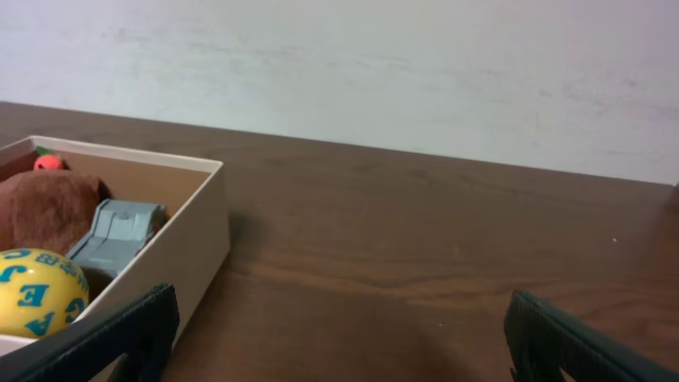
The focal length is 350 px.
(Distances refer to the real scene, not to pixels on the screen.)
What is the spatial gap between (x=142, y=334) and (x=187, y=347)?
21.0 centimetres

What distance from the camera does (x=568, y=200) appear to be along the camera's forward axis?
51.4 centimetres

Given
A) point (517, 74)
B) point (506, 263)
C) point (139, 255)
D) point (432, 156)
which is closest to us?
point (139, 255)

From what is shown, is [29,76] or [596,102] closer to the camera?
[596,102]

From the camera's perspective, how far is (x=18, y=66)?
1.940 feet

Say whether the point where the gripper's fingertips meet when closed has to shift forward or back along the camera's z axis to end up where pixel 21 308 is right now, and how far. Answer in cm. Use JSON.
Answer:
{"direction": "forward", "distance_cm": 7.5}

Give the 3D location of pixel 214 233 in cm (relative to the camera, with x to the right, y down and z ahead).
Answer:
(-10.8, 4.0, 30.6)

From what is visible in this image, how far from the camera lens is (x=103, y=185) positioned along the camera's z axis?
12.63 inches

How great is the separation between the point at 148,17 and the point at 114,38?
0.245 ft

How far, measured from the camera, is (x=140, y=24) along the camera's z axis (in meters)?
0.53

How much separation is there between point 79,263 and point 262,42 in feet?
1.34

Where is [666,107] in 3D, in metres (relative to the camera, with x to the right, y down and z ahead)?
(0.512, -0.127, 0.529)

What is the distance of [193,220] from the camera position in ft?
0.84

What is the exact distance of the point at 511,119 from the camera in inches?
21.95

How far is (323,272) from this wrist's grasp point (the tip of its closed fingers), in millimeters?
253

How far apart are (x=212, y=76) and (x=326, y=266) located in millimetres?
392

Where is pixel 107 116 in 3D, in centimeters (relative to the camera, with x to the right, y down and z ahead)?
(-41.6, -13.3, 62.0)

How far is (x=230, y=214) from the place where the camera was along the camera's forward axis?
408mm

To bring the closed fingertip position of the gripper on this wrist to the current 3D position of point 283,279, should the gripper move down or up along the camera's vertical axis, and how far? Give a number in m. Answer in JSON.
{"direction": "down", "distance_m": 0.051}

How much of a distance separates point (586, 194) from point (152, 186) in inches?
23.64

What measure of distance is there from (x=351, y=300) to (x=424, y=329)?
6.8 centimetres

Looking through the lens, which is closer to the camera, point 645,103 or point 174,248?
point 174,248

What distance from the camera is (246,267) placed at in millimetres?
339

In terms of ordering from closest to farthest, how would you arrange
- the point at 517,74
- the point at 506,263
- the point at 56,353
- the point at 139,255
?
1. the point at 56,353
2. the point at 139,255
3. the point at 506,263
4. the point at 517,74

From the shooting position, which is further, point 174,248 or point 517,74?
point 517,74

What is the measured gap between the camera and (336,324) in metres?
0.29

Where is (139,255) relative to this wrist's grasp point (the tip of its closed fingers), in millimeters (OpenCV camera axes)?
(-113, 3, 103)
